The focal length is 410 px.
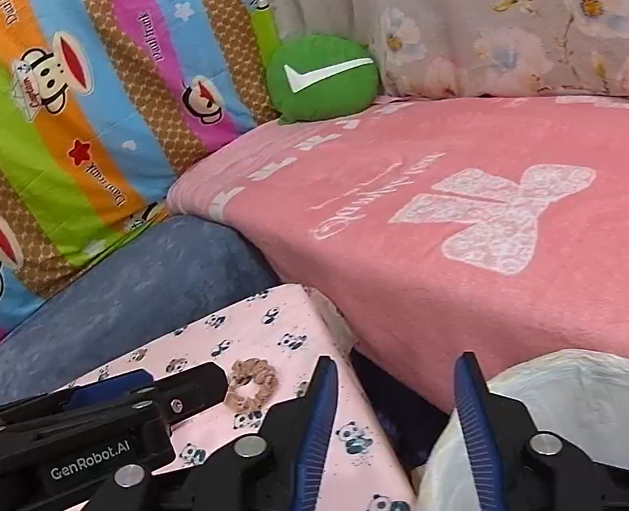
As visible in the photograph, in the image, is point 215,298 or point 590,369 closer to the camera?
point 590,369

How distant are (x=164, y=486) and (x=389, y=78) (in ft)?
4.10

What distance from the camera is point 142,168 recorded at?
104.4 centimetres

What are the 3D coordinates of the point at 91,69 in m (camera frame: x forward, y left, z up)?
(0.852, 0.588, 0.462)

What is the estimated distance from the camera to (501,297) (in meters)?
0.36

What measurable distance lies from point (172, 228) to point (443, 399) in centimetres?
79.9

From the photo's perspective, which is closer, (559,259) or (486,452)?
(486,452)

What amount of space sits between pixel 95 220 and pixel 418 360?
893 millimetres

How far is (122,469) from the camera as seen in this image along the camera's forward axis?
74mm

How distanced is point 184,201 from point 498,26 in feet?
2.95

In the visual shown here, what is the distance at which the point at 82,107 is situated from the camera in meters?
0.87

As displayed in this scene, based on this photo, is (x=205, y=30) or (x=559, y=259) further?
(x=205, y=30)

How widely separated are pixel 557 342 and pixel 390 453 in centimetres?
17.9

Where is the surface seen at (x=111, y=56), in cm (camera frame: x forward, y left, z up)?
(87.5, 54.8, 50.4)

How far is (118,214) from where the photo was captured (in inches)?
40.39

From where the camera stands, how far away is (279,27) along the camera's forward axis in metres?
1.20

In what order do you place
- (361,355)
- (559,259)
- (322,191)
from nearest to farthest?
(559,259)
(361,355)
(322,191)

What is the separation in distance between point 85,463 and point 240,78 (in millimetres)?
1244

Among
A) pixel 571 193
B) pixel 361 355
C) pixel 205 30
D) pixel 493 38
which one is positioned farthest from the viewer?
pixel 205 30

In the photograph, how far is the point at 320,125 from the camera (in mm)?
1109

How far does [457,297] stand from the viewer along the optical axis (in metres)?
0.40

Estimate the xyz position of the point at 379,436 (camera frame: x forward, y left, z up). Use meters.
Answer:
(0.332, -0.052, -0.159)

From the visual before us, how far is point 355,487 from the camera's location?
11.46 inches
